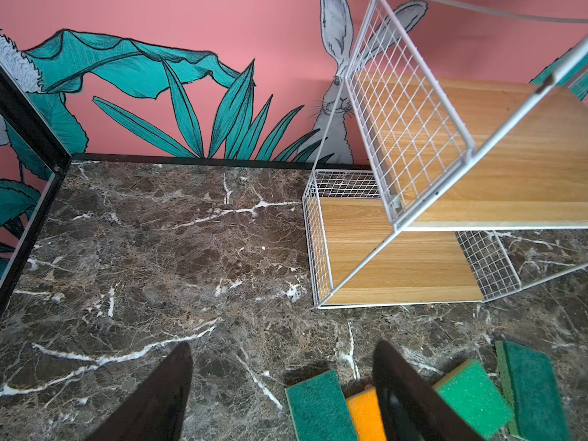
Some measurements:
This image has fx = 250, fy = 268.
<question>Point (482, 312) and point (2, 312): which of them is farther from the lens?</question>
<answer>point (482, 312)</answer>
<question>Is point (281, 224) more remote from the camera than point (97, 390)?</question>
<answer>yes</answer>
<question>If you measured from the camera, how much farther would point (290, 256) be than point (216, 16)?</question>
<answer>108 mm</answer>
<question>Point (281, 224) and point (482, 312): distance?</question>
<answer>376 mm</answer>
